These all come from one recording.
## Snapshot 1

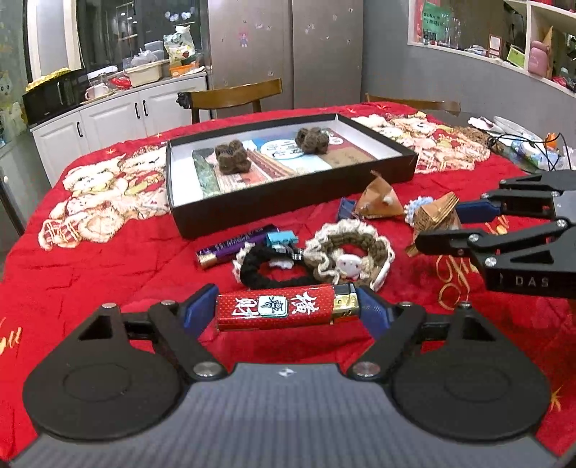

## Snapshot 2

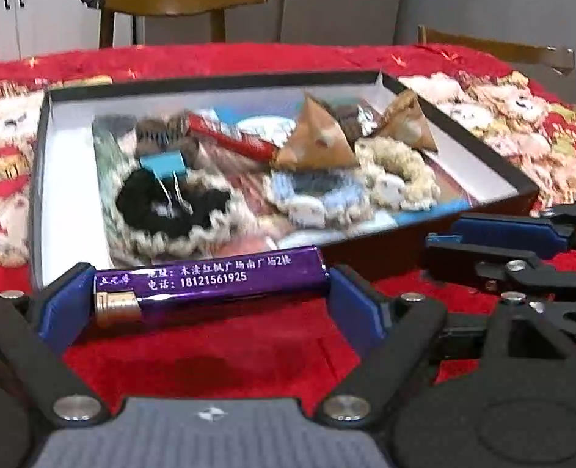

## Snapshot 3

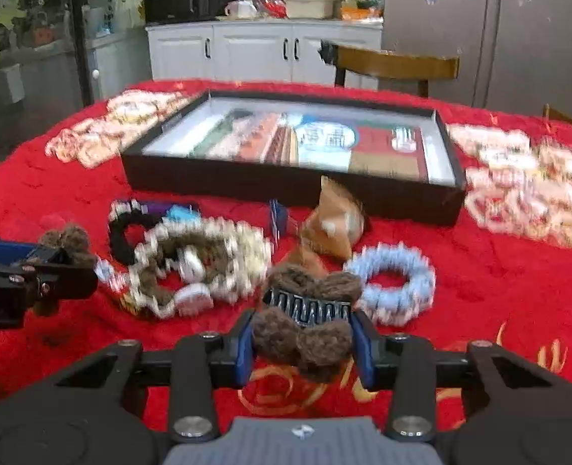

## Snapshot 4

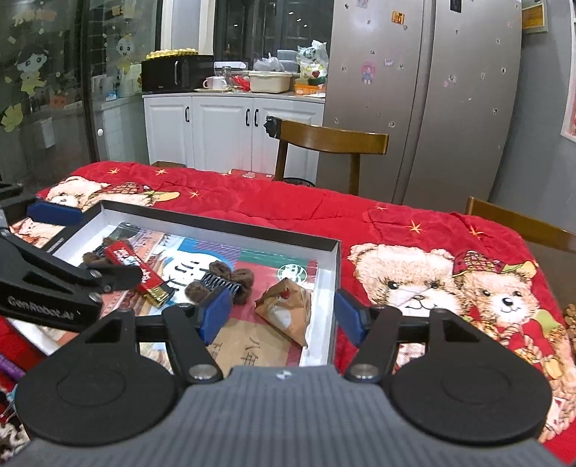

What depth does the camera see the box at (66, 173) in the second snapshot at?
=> 11.2 inches.
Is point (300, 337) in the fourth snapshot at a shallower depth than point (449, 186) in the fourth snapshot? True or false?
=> True.
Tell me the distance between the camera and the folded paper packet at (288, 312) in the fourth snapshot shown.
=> 8.1 inches.
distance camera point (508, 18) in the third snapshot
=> 42.0 inches.
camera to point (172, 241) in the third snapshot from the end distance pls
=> 8.9 inches.
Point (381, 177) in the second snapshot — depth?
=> 12.1 inches.
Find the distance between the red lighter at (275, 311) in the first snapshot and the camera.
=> 5.5 inches.
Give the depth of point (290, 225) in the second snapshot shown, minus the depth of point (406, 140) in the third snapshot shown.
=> -5.9 inches.
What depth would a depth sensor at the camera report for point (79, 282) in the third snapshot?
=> 7.1 inches.
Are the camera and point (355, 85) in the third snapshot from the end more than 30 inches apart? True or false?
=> False.
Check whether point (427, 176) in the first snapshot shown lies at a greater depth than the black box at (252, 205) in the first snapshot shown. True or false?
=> True.
